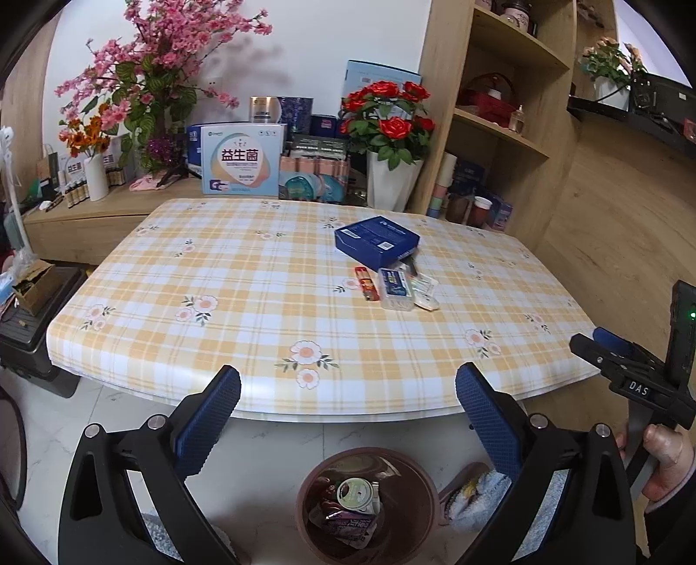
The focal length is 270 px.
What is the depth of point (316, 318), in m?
0.38
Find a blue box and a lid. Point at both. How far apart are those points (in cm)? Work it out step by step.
Blue box: pixel (375, 242), depth ≈ 51.1 cm
Lid: pixel (353, 495), depth ≈ 48.6 cm
Gap in the image plane ≈ 57.1 cm
Depth gap = 51.1 − 48.6 = 2.5 cm
Total distance = √(gap in the image plane² + depth gap²) = √(57.1² + 2.5²) = 57.2 cm
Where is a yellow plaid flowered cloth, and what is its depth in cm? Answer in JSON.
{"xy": [247, 285], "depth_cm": 41.4}
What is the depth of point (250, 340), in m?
0.33
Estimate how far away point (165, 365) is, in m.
0.27
